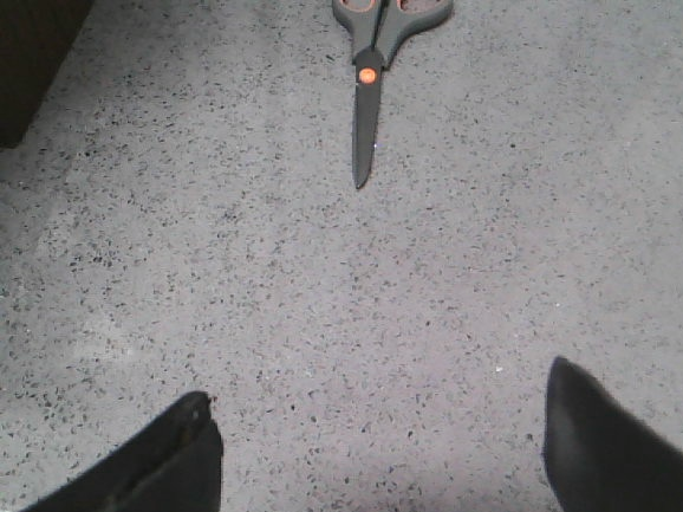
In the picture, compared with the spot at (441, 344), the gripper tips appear lower.
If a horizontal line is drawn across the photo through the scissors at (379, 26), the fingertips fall below it.
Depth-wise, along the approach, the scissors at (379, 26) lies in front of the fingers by 0.309 meters.
